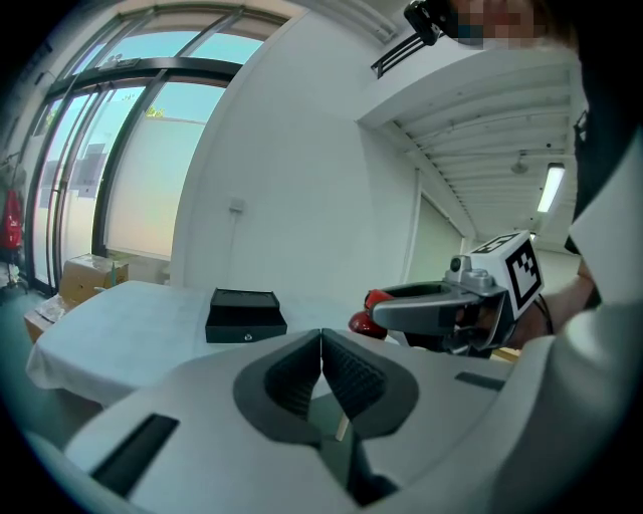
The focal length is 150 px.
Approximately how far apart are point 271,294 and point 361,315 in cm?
56.1

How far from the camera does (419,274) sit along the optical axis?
2.226 m

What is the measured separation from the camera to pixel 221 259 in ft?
2.858

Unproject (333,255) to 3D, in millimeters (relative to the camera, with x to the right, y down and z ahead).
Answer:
(91, -9, 1240)

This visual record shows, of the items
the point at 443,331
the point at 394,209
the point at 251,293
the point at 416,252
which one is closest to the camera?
the point at 443,331

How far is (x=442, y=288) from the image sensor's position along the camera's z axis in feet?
0.476

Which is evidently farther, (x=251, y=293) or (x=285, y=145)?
(x=285, y=145)

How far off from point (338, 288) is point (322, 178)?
0.928 meters

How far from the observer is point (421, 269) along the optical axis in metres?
2.241

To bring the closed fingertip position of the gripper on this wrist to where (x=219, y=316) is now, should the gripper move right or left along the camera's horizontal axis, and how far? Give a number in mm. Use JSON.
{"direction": "left", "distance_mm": 346}

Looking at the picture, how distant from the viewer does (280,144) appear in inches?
36.31

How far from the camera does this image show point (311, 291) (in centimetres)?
119.6

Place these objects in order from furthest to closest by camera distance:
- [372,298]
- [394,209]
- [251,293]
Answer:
[394,209], [251,293], [372,298]

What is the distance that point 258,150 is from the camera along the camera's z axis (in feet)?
2.839

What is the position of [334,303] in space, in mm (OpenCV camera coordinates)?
(71, 277, 866)

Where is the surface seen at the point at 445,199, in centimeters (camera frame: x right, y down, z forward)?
(223.3, -104.0, 220.1)

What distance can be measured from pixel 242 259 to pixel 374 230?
117.1 centimetres

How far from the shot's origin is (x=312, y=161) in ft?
3.444

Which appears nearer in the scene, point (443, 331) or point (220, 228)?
point (443, 331)

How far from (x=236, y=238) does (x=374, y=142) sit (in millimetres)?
1574

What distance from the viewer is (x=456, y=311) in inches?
3.77

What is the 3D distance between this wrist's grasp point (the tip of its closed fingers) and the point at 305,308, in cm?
66.1

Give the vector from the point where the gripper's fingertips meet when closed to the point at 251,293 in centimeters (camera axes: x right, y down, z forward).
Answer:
(-30.4, 10.3, 48.6)

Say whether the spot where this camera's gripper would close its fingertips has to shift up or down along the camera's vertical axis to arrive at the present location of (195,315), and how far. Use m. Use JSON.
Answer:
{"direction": "down", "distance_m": 0.156}

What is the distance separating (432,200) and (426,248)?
83.2 centimetres

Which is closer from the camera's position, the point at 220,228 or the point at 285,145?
the point at 220,228

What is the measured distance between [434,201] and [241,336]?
119.75 inches
